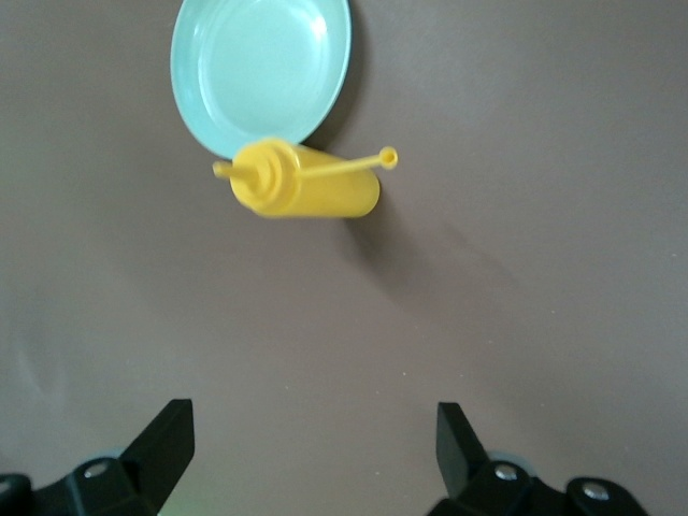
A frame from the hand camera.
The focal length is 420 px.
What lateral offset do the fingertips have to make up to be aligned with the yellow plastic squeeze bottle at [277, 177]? Probably 1 in to the left.
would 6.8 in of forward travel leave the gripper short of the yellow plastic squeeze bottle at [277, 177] No.
